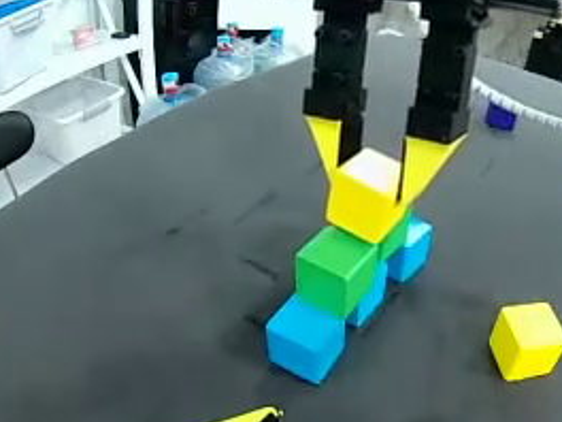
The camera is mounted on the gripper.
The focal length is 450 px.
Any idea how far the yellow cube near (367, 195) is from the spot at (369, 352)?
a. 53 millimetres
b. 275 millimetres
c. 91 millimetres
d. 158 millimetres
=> c
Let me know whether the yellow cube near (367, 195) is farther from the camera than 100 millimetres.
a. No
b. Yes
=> b
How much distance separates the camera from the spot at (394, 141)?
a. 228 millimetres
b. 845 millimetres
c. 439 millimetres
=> c
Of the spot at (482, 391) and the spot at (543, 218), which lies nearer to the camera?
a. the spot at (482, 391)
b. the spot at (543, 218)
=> a
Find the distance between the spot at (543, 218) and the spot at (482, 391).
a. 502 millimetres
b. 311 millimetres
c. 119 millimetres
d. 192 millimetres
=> d
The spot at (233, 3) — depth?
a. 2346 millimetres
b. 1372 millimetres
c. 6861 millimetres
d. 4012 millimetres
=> a
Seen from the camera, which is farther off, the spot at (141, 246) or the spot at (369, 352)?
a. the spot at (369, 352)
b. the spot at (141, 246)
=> b
